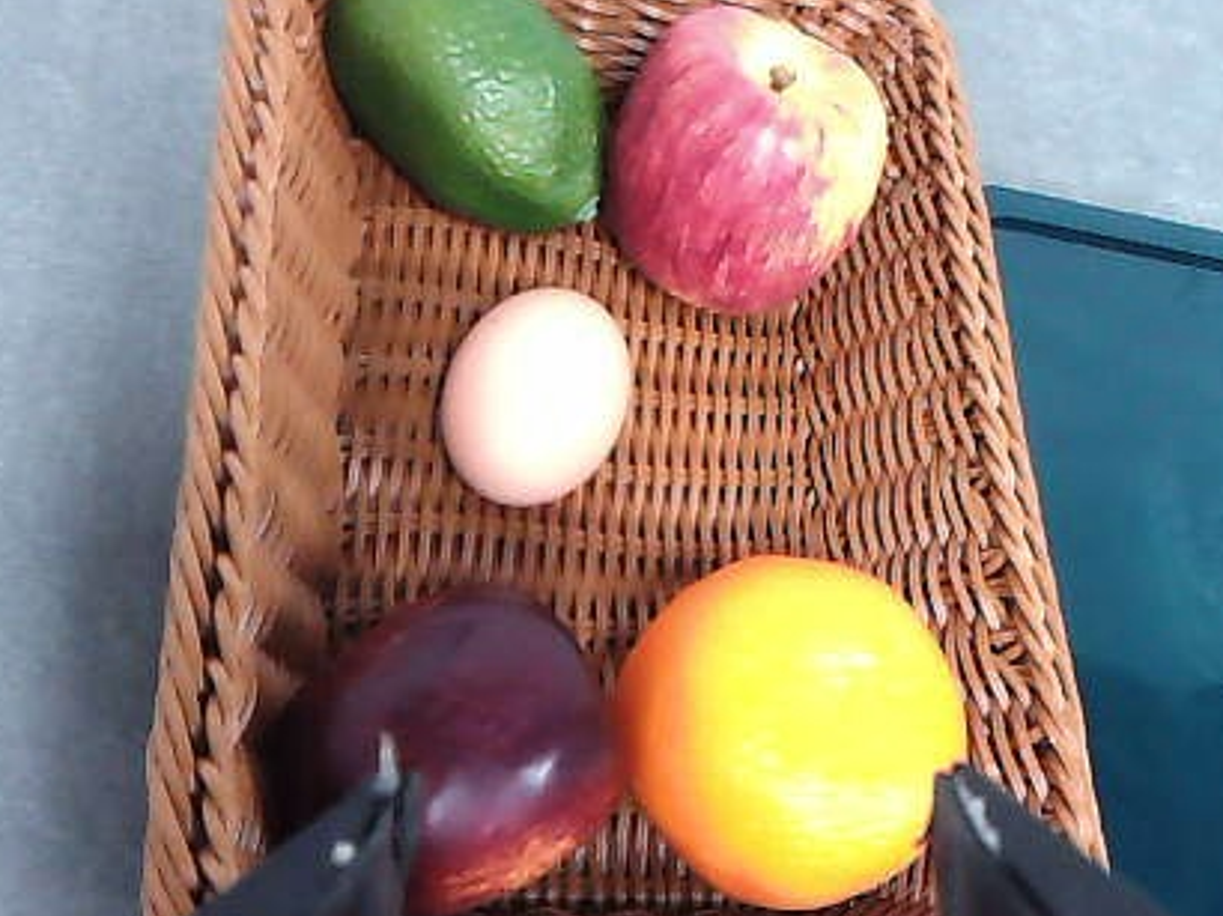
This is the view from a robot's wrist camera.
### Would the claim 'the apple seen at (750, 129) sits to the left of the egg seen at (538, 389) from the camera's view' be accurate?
no

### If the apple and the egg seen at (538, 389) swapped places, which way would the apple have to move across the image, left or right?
left

